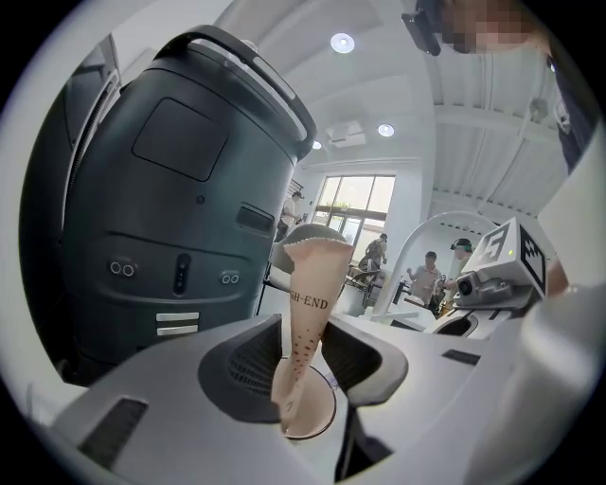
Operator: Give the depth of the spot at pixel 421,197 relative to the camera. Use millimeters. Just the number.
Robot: 2298
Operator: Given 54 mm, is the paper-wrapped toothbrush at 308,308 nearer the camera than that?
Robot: No
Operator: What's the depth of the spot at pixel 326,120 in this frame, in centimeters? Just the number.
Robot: 417.0
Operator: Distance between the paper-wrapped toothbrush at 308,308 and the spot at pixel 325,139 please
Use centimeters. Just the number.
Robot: 665.8
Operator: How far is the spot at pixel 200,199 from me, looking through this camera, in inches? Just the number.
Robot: 9.2
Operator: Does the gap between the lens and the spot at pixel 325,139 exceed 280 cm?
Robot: Yes
